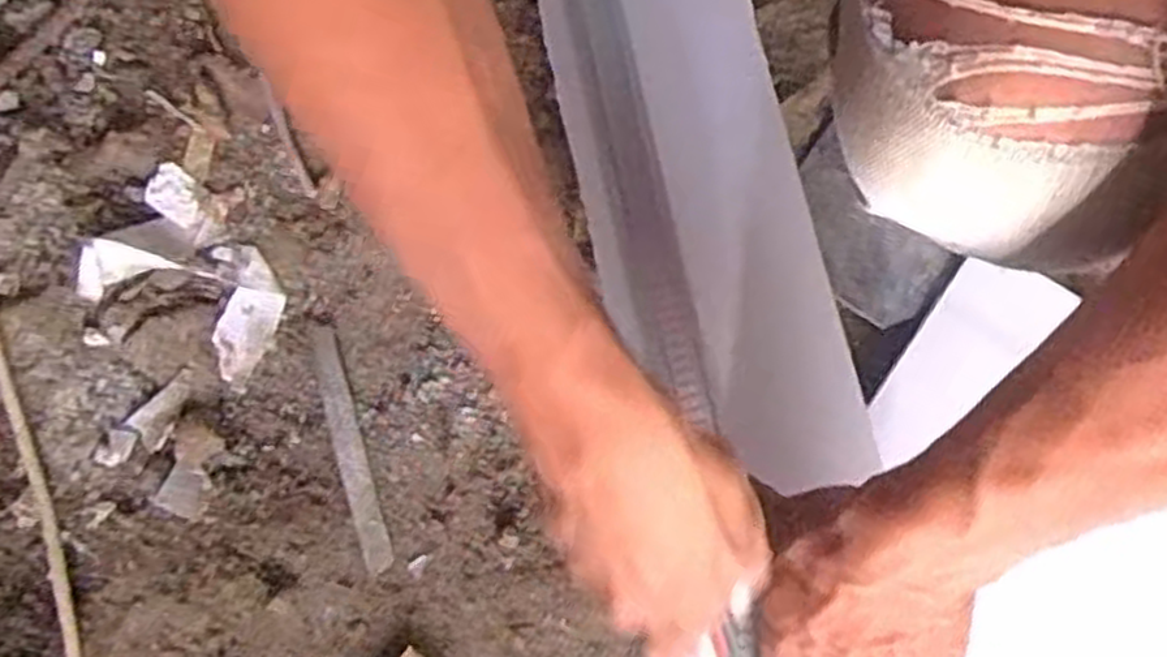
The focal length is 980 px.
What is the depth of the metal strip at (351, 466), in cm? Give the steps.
Edge pixels: (317, 326), (381, 572)
Physical size ≈ 13.7 cm
Size in the image = sqrt((381 - 317)^2 + (572 - 326)^2) = 254 px
Depth = focal length * physical size / size in the image = 980 * 13.7 / 254 = 52.9 cm
